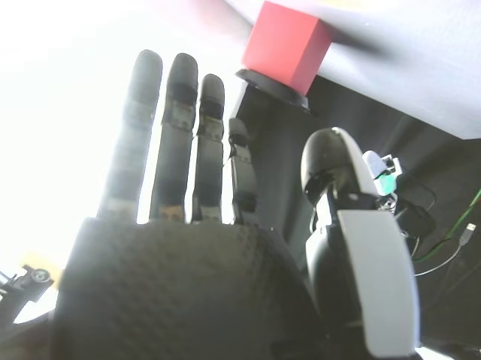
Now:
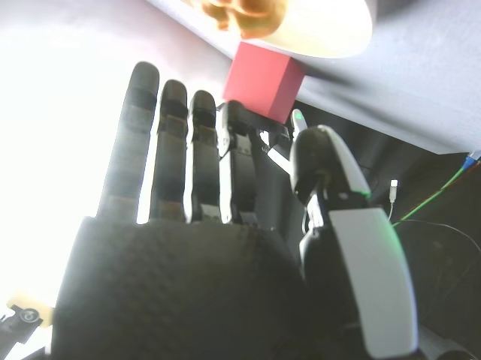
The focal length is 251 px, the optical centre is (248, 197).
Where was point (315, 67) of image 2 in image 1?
[344, 32]
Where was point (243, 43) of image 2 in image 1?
[268, 3]
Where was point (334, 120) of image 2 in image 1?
[357, 99]
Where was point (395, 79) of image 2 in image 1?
[435, 46]
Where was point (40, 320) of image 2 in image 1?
[51, 281]
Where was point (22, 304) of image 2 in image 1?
[34, 264]
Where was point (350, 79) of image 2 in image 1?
[382, 47]
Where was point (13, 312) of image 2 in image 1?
[25, 271]
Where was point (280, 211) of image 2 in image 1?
[292, 191]
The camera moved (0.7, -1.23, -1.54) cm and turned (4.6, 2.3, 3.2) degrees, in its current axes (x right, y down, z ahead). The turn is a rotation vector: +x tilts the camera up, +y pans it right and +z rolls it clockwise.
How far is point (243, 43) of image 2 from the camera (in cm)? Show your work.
In image 1: (268, 3)
Lens distortion: too large to triangulate
Depth by eye ≈ 46.6 cm
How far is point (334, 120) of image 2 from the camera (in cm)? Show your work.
In image 1: (357, 99)
Lens distortion: small
With the camera's turn undone = (357, 99) rotated by (-4.6, -2.3, -3.2) degrees = (338, 118)
Parallax in x = 338 - 334 = 4 px, too small to triangulate
Depth by eye ≈ 106.4 cm
